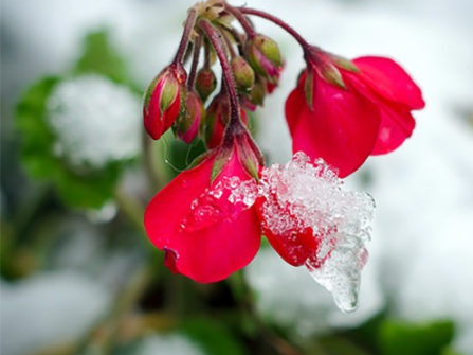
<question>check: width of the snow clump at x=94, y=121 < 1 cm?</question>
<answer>no</answer>
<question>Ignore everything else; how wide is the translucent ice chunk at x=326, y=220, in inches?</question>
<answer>From the image, the width of the translucent ice chunk at x=326, y=220 is estimated at 0.6 in.</answer>
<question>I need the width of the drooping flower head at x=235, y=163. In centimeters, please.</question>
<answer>To grasp the drooping flower head at x=235, y=163, the gripper must open about 4.9 cm.</answer>
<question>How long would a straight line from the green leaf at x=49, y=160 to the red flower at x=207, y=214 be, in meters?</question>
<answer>Measured point to point, the green leaf at x=49, y=160 and the red flower at x=207, y=214 are 0.102 m apart.</answer>
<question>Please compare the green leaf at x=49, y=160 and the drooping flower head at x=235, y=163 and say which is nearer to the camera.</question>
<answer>Between the green leaf at x=49, y=160 and the drooping flower head at x=235, y=163, the lens is nearest to the drooping flower head.</answer>
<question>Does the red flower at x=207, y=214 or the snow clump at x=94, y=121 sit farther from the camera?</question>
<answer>From the camera's viewpoint, the farther of the red flower at x=207, y=214 and the snow clump at x=94, y=121 is the snow clump.</answer>
